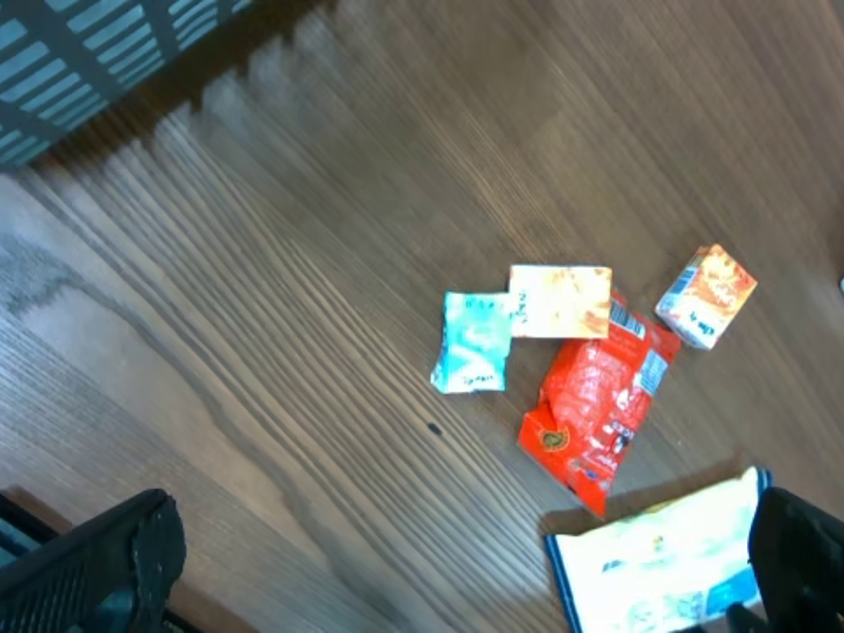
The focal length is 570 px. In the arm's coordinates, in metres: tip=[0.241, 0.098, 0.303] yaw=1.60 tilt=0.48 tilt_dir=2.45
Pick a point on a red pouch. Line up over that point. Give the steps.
Red pouch: pixel (581, 424)
Spot straight below the gripper: (317, 320)
Error right in the picture ≈ 0.189 m
Error up in the picture ≈ -0.080 m
Picture right, in the arm's axes = (cos(yaw), sin(yaw)) = (cos(1.60), sin(1.60)) = (-0.029, 1.000)
Picture up, in the arm's axes = (-sin(yaw), cos(yaw)) = (-1.000, -0.029)
Move = error right × picture right + error up × picture up = 0.189 × (-0.029, 1.000) + (-0.080) × (-1.000, -0.029) = (0.075, 0.191) m
New position = tip + move = (0.241, 0.098) + (0.075, 0.191) = (0.316, 0.289) m
Length of the move = √(0.075² + 0.191²) = 0.205 m
Lined up before the move (within 0.02 m)? 0.205 ≥ 0.02, so no
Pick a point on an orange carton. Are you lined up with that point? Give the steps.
Orange carton: pixel (702, 301)
Spot straight below the gripper: (317, 320)
Error right in the picture ≈ 0.303 m
Error up in the picture ≈ 0.012 m
Picture right, in the arm's axes = (cos(yaw), sin(yaw)) = (cos(1.60), sin(1.60)) = (-0.029, 1.000)
Picture up, in the arm's axes = (-sin(yaw), cos(yaw)) = (-1.000, -0.029)
Move = error right × picture right + error up × picture up = 0.303 × (-0.029, 1.000) + 0.012 × (-1.000, -0.029) = (-0.021, 0.303) m
New position = tip + move = (0.241, 0.098) + (-0.021, 0.303) = (0.220, 0.401) m
Length of the move = √((-0.021)² + 0.303²) = 0.304 m
Lined up (within 0.02 m)? 0.304 ≥ 0.02, so no
